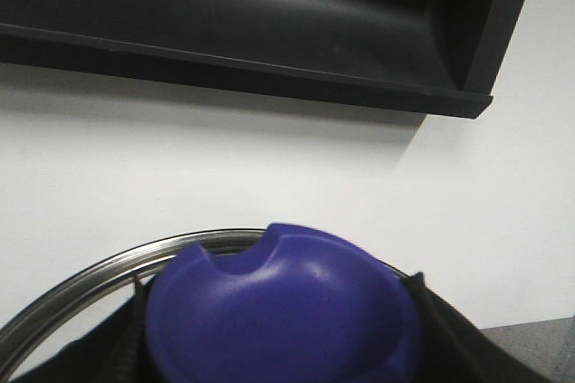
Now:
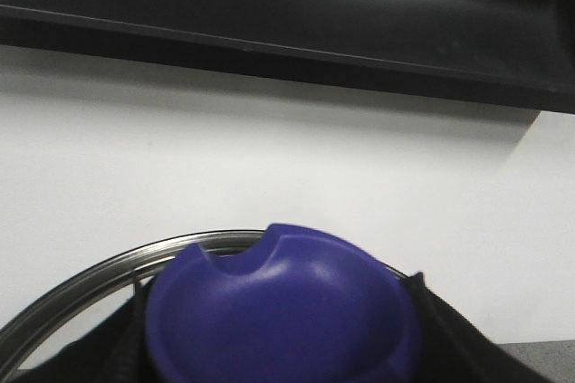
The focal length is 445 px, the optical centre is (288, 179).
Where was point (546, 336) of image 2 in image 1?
hidden
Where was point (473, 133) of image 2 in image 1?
[365, 136]
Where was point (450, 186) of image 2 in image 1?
[346, 187]
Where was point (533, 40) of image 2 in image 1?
[411, 46]
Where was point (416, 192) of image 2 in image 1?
[314, 194]
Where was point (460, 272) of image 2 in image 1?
hidden
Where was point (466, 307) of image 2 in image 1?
hidden
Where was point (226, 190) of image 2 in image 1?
[112, 199]
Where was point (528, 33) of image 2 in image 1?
[406, 39]
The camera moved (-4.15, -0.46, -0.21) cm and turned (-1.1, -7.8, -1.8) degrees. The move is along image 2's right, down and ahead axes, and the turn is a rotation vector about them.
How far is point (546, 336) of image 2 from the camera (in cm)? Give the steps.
Same point in image 1: hidden, so can't triangulate
Depth by eye ≈ 56.4 cm
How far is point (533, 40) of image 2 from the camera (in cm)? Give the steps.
Same point in image 1: (411, 46)
Lens distortion: small
Without the rotation = (411, 46) rotated by (1.1, 7.8, 1.8) degrees = (485, 35)
Shift in x = 485 - 533 = -48 px
Pixels from centre = 485 - 288 = 197 px
Depth = (focal length * move right - pixels from centre * move ahead) / shift = (445 * (-4.15) - 197 * (-0.21)) / (-48) = (-1846.75 - (-41.37)) / (-48) = -1805.38 / (-48) = 37.6 cm
